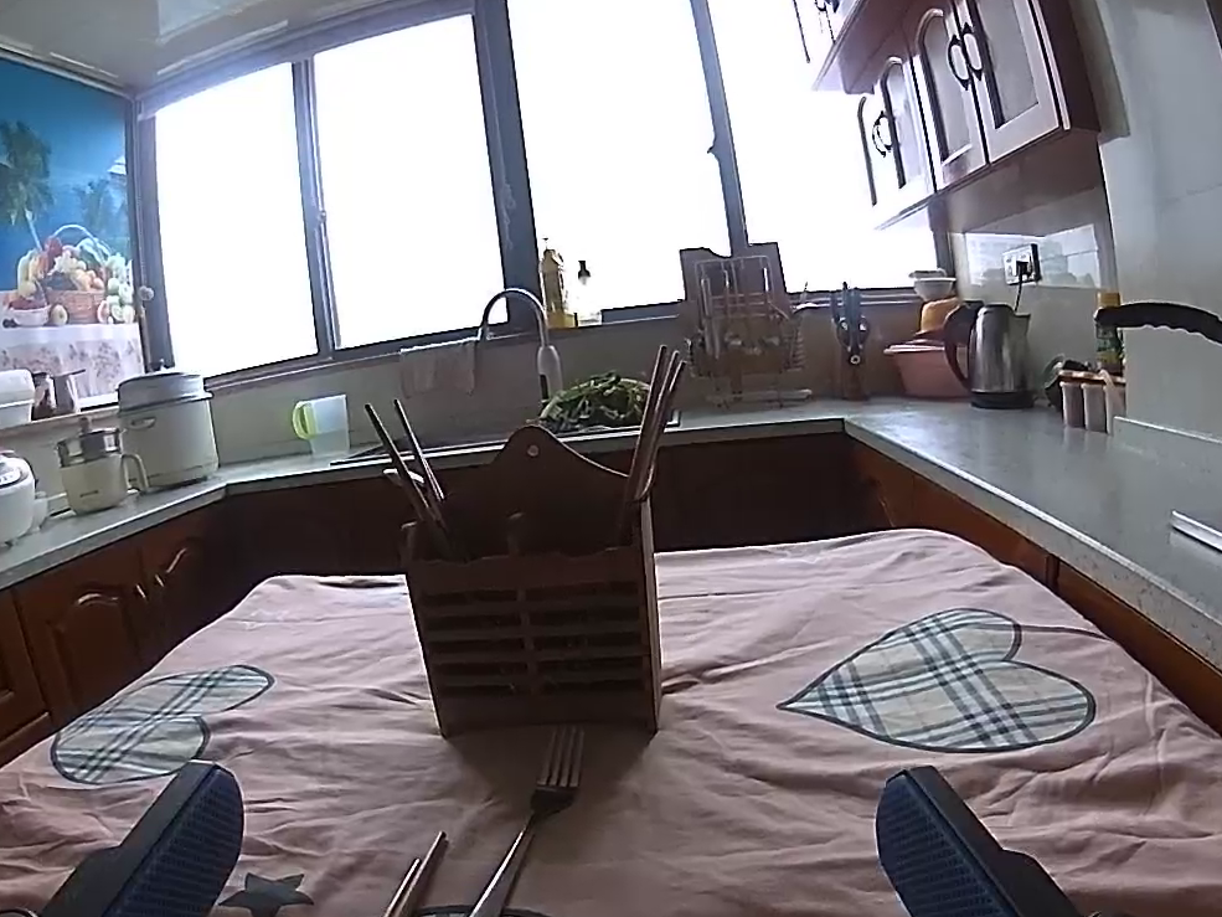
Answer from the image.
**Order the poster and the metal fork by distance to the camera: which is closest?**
That's the metal fork.

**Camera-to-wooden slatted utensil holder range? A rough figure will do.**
Approximately 46 centimeters.

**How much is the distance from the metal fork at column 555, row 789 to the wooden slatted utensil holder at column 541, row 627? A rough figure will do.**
Approximately 10 centimeters.

